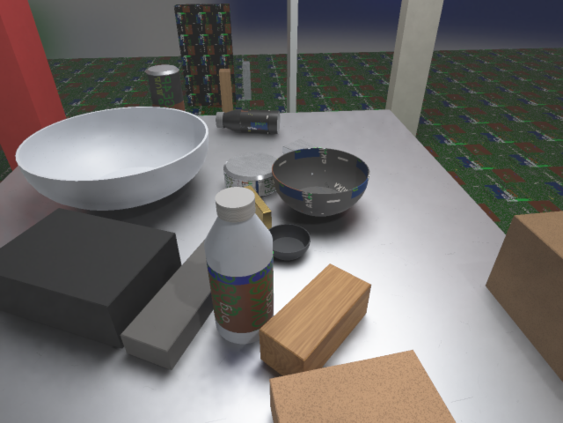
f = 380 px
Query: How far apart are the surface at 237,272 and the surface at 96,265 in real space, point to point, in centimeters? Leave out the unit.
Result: 14.6
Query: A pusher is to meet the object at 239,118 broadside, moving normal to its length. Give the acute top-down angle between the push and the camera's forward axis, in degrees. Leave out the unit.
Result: 7
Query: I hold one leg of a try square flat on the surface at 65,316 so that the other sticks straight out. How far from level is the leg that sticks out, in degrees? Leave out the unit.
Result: 0
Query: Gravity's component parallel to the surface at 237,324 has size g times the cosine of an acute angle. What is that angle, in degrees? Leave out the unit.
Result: 0
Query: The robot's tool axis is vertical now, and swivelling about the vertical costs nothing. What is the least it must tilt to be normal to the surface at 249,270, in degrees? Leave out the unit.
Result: 90
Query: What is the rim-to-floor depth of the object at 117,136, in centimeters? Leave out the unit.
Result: 7.7
